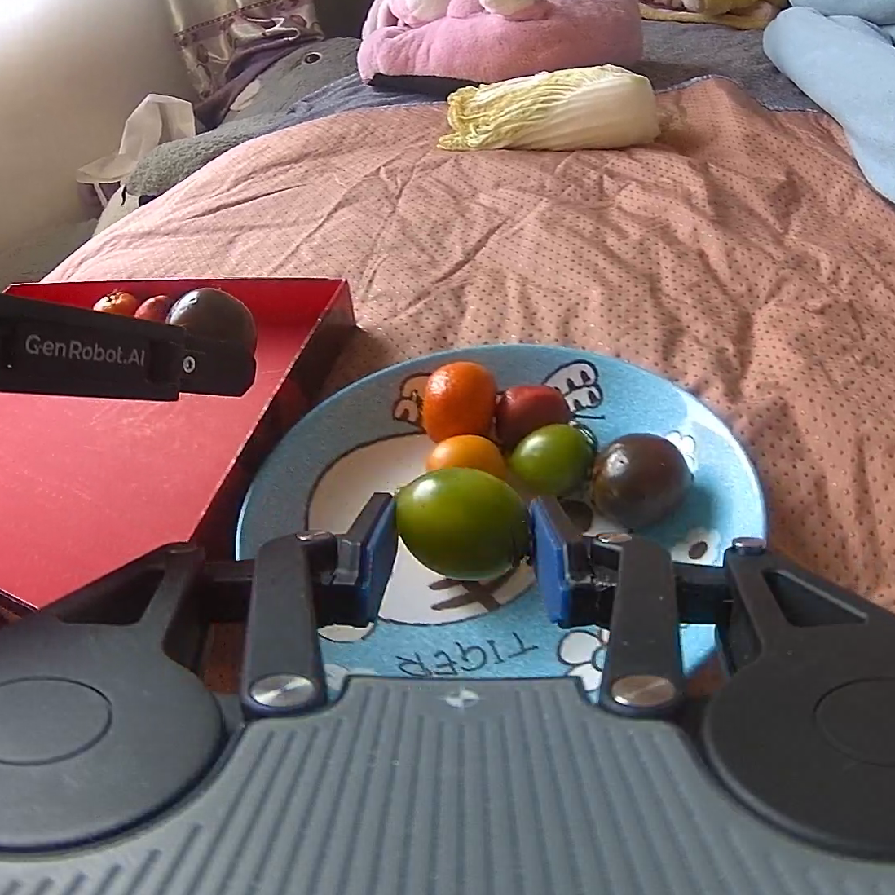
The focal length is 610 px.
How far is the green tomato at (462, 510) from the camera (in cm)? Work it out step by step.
True size ≈ 2.6 cm
Opposite edges: (462, 467), (462, 579)
Apparent size = 579 - 467 = 112 px
Distance from the camera = focal length · true size / apparent size = 610 · 2.6 / 112 = 14.2 cm
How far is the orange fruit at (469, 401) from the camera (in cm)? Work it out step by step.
True size ≈ 3.2 cm
Opposite edges: (422, 401), (495, 401)
Apparent size = 495 - 422 = 73 px
Distance from the camera = focal length · true size / apparent size = 610 · 3.2 / 73 = 26.7 cm
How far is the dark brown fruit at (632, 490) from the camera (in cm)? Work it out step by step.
True size ≈ 3.7 cm
Opposite edges: (614, 521), (664, 438)
Apparent size = √((664 - 614)² + (521 - 438)²) = 97 px
Distance from the camera = focal length · true size / apparent size = 610 · 3.7 / 97 = 23.3 cm
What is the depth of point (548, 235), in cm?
40.2
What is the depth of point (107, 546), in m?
0.245
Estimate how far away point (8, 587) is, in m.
0.226
